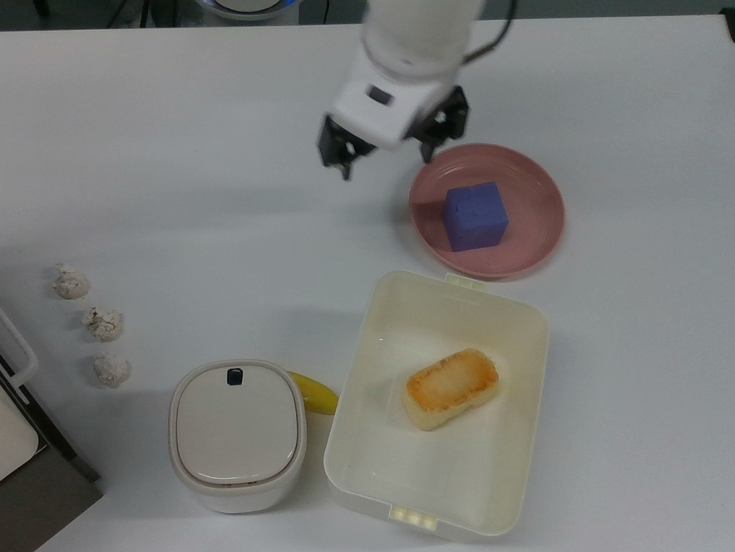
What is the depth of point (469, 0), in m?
0.53
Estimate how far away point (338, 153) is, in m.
0.76
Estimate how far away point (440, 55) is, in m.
0.58
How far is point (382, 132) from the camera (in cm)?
60.9
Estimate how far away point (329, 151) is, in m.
0.74
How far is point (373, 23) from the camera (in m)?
0.58
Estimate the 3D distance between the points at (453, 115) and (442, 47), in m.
0.17
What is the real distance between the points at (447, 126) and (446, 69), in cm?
17.6
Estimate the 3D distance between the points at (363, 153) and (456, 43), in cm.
18.7
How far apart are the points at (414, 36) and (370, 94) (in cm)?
6.9
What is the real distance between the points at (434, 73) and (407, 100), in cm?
2.9
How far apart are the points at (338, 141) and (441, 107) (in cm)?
10.6
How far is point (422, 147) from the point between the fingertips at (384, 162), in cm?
4.4
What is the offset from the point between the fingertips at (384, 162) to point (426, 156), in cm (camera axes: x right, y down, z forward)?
4.5, -0.5, -0.8
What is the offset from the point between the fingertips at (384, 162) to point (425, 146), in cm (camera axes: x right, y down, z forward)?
4.2, -1.4, -1.5
